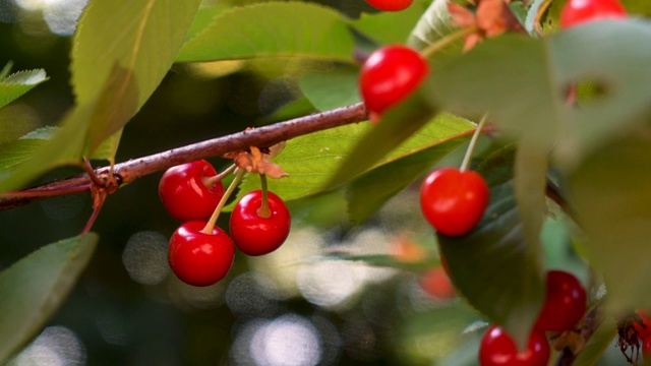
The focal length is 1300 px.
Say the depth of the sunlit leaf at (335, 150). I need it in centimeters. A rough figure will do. 41 centimetres.
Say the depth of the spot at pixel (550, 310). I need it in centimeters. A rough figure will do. 37 centimetres.
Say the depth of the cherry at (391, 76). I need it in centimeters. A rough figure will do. 31 centimetres.
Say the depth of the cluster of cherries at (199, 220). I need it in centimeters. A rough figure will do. 42 centimetres.
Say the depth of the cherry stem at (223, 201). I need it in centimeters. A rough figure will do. 40 centimetres.
